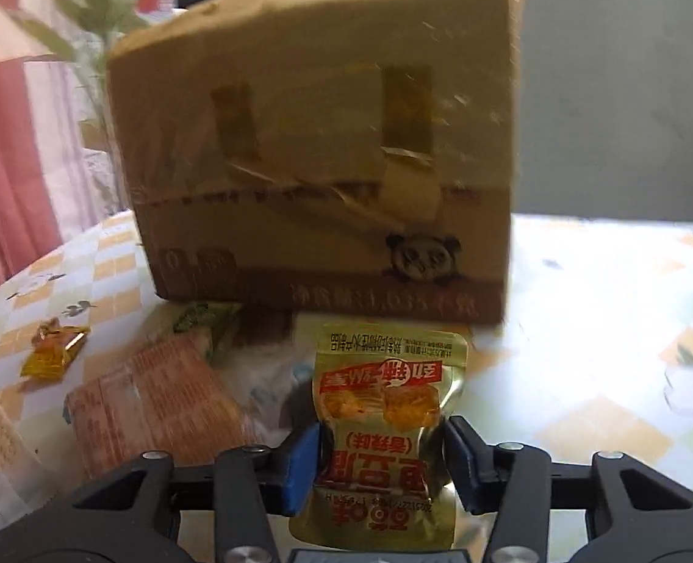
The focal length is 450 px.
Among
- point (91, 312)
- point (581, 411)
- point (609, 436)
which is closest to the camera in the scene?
point (609, 436)

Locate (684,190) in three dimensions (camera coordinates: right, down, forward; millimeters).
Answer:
(1197, -357, 1280)

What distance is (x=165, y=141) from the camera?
0.982 feet

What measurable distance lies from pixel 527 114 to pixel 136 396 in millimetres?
1454

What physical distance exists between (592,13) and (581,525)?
5.006ft

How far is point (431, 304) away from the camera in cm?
29.4

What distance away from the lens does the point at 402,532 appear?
0.369 feet

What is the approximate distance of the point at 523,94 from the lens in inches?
51.41

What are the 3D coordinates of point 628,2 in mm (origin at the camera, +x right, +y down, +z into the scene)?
(877, -931, 1056)

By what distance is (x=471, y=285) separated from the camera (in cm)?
27.8

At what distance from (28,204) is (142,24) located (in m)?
0.41

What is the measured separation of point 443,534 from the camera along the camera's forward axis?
0.11 m

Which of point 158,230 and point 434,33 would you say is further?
point 158,230

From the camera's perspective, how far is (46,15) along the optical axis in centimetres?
51.8

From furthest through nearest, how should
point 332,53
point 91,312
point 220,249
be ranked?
point 91,312, point 220,249, point 332,53

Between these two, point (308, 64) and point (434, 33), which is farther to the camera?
point (308, 64)

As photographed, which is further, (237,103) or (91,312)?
(91,312)

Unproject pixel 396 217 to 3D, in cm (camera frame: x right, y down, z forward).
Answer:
(3.0, -3.9, 27.3)

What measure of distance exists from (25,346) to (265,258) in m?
0.25

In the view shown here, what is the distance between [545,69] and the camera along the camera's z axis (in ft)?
4.09

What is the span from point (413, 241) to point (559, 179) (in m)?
1.36

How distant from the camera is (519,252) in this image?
0.40m

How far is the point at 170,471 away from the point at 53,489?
0.17 m
